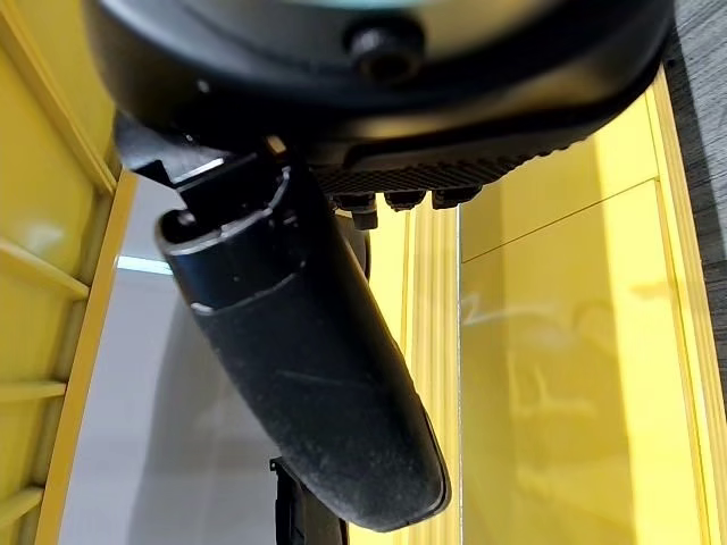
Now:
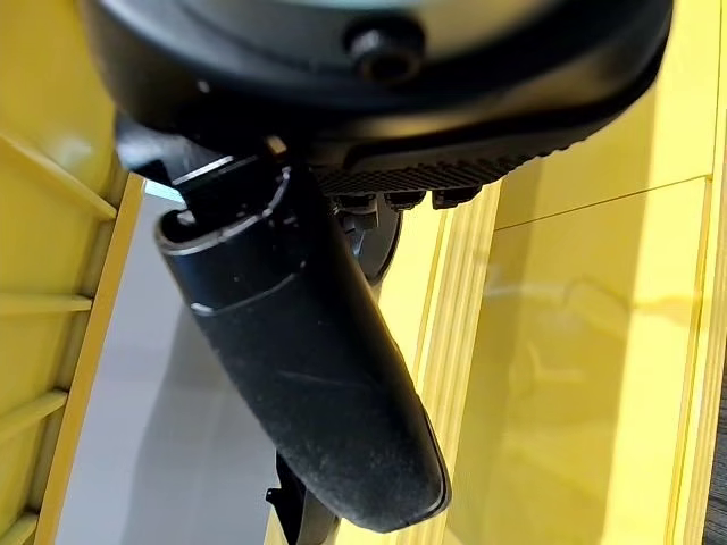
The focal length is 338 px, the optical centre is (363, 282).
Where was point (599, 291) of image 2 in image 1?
[579, 302]
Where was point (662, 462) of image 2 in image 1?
[681, 471]
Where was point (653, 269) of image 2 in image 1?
[625, 273]
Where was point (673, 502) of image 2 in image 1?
[701, 512]
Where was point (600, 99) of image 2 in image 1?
on the gripper
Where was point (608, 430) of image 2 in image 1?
[620, 446]
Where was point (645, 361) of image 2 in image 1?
[640, 366]
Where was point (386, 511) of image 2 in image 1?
on the gripper
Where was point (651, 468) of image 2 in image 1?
[671, 479]
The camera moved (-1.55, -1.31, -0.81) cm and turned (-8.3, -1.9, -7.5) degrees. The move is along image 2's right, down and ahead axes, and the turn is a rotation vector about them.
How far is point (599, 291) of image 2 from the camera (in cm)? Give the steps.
In image 1: (579, 302)
Lens distortion: small
Without the rotation = (579, 302) rotated by (8.3, 1.9, 7.5) degrees = (593, 282)
Shift in y = 282 - 291 = -9 px, too small to triangulate
Depth ≈ 52.1 cm
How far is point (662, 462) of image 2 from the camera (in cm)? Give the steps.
In image 1: (681, 471)
Lens distortion: small
Without the rotation = (681, 471) rotated by (8.3, 1.9, 7.5) degrees = (654, 453)
Shift in y = 453 - 462 = -9 px, too small to triangulate
Depth ≈ 40.0 cm
